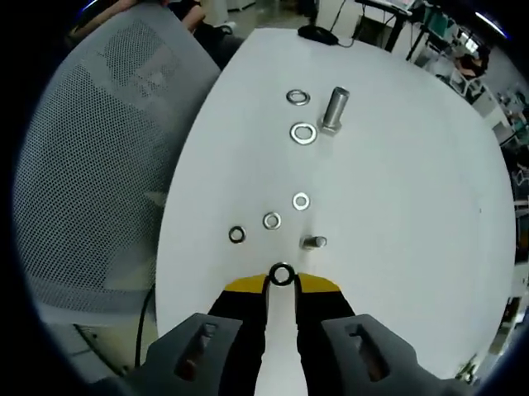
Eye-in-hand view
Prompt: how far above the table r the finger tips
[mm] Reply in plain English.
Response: The tips are 52 mm up.

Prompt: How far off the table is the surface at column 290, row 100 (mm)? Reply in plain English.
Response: Its height is 0 mm.

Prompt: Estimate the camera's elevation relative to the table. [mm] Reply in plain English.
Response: It's 190 mm up.

